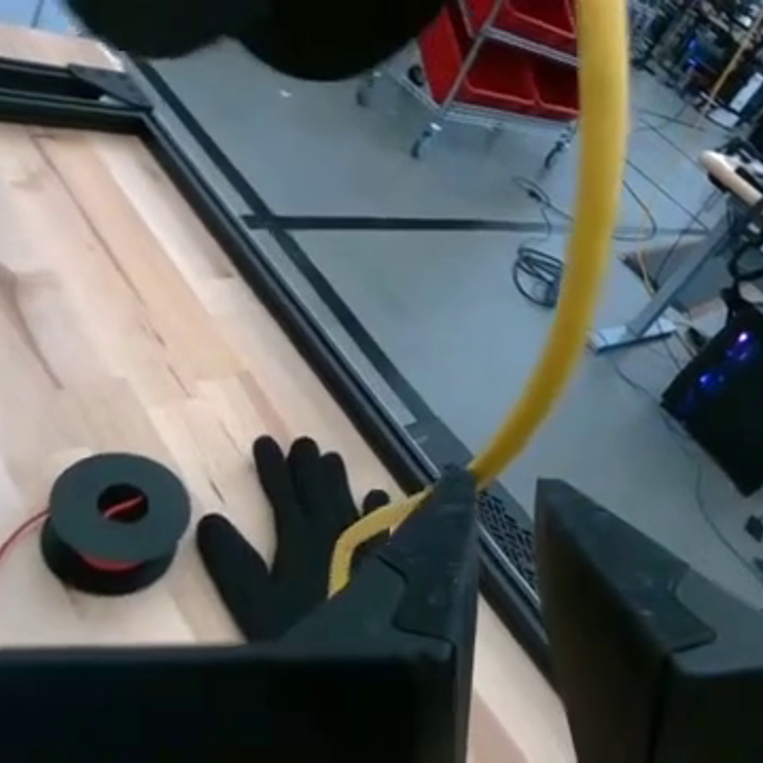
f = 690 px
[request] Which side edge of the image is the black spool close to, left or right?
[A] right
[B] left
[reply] B
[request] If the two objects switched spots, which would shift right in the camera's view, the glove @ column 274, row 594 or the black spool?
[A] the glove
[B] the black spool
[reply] B
